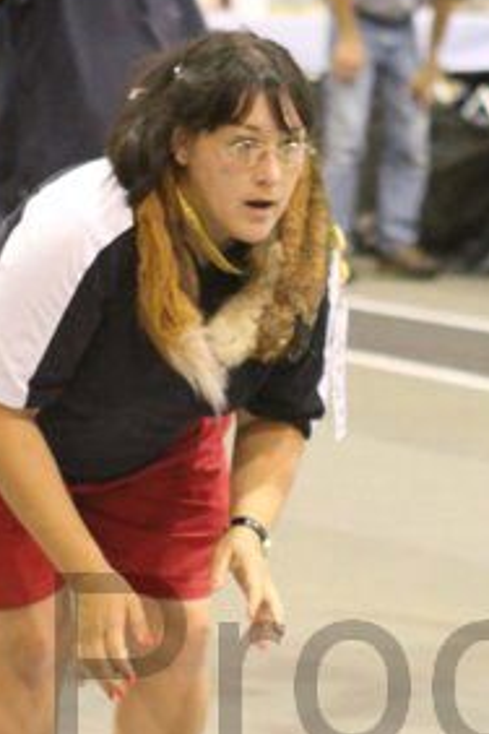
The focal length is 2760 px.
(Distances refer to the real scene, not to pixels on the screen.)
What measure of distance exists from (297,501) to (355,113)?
3572 millimetres

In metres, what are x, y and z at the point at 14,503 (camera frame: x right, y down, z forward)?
(-0.28, 0.17, 3.36)

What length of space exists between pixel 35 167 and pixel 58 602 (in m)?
1.22

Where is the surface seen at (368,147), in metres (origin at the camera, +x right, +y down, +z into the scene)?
(0.48, -0.86, 10.79)

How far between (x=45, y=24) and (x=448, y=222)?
235 inches

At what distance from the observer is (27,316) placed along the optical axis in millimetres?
3275

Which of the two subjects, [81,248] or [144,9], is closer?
[81,248]

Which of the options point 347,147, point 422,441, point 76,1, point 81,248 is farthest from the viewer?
point 347,147

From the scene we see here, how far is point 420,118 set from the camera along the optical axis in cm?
1021

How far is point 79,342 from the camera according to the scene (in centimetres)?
331

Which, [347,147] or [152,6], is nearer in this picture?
[152,6]

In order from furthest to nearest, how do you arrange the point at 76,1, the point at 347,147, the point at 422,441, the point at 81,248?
the point at 347,147, the point at 422,441, the point at 76,1, the point at 81,248

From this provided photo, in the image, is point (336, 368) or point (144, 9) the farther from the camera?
point (144, 9)

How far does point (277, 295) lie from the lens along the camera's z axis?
3348 millimetres

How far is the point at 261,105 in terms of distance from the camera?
321 cm

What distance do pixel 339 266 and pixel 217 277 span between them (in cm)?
22

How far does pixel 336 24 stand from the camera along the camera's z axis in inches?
395

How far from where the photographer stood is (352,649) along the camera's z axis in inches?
215

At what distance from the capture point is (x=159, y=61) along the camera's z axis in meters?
3.31

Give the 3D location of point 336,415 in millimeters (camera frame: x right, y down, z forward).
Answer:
(126, 66, 3753)

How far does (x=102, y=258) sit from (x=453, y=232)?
7.39 metres

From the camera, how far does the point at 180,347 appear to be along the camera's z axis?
329 centimetres

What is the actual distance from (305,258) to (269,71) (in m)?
0.25
